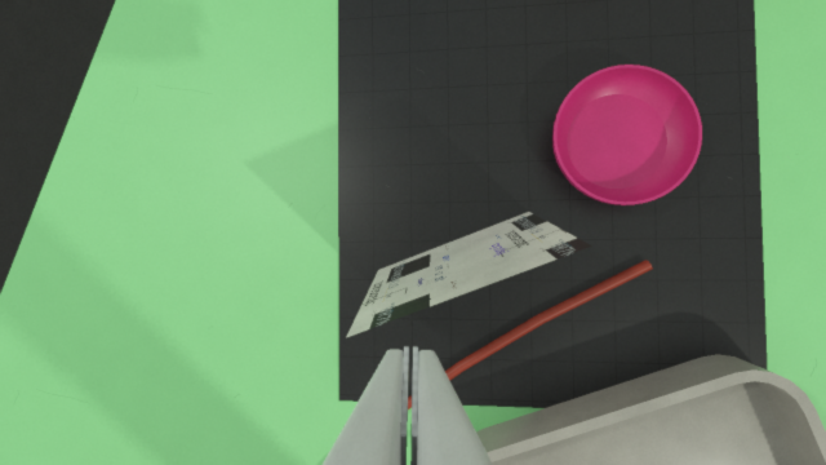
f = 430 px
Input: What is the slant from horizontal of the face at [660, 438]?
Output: 0 deg.
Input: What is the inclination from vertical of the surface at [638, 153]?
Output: 90 deg.
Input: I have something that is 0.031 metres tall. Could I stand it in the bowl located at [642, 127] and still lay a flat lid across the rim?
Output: Nope.
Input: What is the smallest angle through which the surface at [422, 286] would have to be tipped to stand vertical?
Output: 12 deg.
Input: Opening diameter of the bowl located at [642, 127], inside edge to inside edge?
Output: 0.084 metres.
